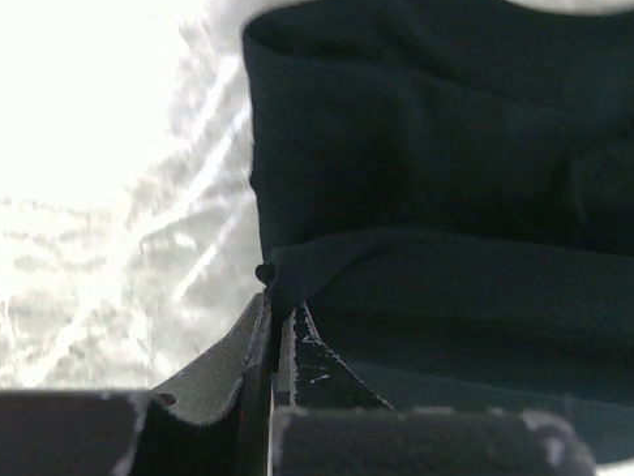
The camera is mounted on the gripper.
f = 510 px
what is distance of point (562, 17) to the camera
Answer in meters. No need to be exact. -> 0.19 m
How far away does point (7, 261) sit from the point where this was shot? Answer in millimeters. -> 202 mm
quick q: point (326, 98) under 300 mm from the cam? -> yes
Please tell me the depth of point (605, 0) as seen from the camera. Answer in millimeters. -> 190 mm
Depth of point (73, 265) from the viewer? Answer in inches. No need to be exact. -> 8 in
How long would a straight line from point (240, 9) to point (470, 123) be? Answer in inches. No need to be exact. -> 4 in
